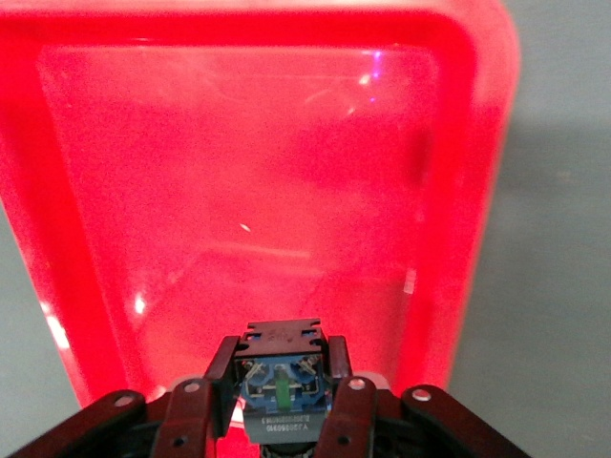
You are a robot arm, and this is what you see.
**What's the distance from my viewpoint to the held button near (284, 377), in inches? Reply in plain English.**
The camera is separated from the held button near (284, 377) by 5.4 in.

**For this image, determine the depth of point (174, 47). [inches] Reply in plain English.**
The distance from the camera to point (174, 47) is 7.4 in.

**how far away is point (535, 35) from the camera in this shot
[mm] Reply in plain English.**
The z-distance from the camera to point (535, 35) is 159 mm.

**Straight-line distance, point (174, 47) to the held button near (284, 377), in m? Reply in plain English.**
The Euclidean distance from point (174, 47) to the held button near (284, 377) measures 0.169 m.

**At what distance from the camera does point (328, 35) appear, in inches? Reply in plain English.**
Point (328, 35) sits 6.6 in from the camera.

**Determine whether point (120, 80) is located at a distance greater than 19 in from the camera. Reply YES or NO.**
NO.

